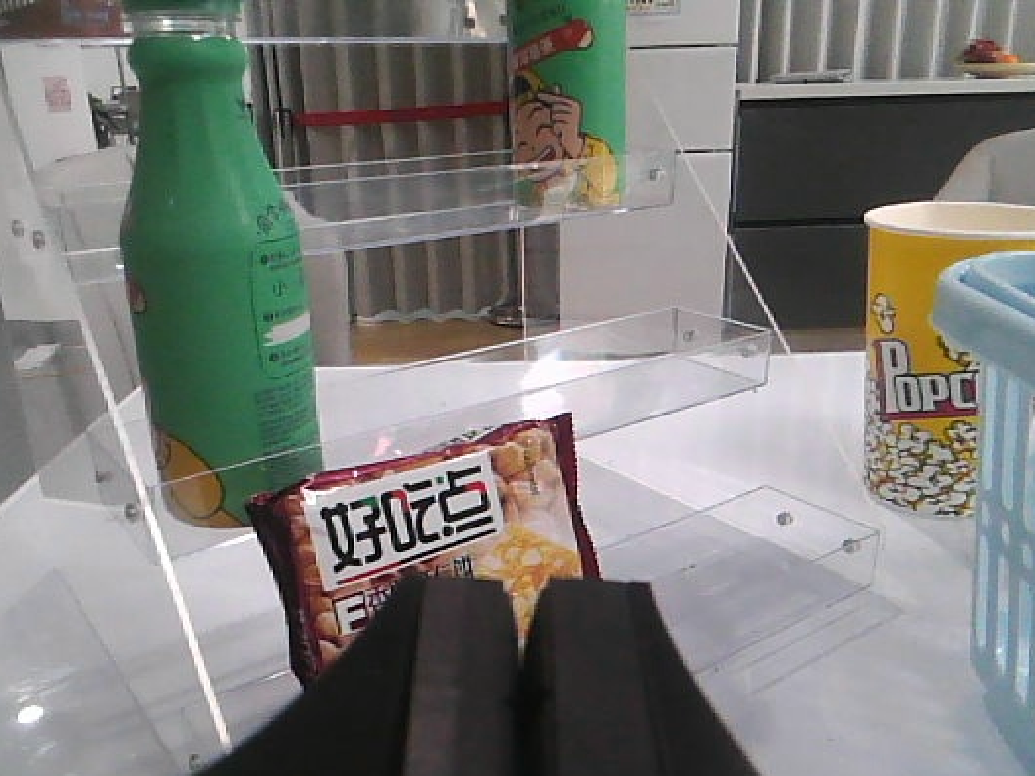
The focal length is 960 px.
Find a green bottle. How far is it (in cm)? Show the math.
Position in the image: (213, 244)
Edge pixels: (126, 271), (299, 246)
Span in the image = √((299 − 126)² + (271 − 246)²) = 175 px
Physical span ≈ 6.2 cm
Depth = focal length × physical span ÷ span in the image = 960 × 6.2 ÷ 175 = 34.0 cm
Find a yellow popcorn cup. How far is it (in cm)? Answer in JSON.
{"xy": [920, 382], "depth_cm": 57.1}
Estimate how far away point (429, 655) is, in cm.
9.6
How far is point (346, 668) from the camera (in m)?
0.092
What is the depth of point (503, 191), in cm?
49.7
